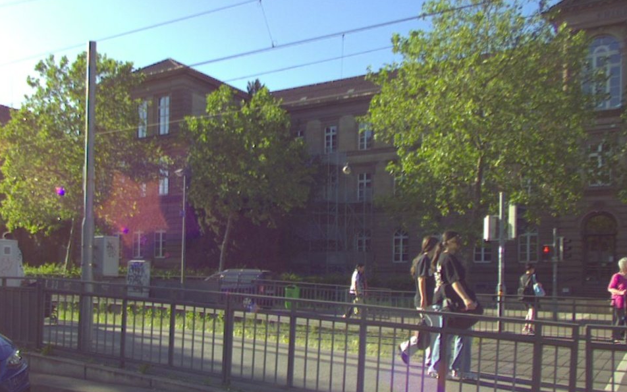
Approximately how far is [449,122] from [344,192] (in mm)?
30003

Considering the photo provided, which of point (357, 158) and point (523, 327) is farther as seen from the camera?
point (357, 158)

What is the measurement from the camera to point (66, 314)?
753 centimetres

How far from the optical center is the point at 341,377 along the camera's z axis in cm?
776

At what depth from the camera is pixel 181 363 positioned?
786 cm

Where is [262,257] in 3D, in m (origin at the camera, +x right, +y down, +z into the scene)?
(-3.51, 4.06, 44.94)

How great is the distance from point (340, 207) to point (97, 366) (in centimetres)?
4944

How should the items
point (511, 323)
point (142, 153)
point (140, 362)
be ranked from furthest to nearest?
point (142, 153)
point (140, 362)
point (511, 323)

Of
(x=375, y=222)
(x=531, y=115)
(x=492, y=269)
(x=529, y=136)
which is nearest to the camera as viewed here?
(x=529, y=136)

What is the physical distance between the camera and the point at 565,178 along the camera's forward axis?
89.8ft

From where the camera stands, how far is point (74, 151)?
145ft

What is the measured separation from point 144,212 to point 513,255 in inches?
1078

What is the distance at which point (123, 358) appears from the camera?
6981mm

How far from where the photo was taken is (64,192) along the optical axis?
3761 centimetres

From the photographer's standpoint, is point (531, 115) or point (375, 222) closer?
point (531, 115)

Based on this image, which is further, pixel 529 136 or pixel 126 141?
pixel 126 141

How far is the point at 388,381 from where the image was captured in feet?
25.4

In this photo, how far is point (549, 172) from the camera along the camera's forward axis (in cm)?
2731

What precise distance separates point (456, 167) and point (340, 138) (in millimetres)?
29086

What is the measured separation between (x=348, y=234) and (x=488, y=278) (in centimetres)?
1148

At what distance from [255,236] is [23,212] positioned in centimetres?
1592

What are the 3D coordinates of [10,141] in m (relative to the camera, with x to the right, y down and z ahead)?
(-18.00, -3.34, 37.27)

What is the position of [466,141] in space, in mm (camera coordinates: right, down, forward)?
(5325, -1855, 25458)
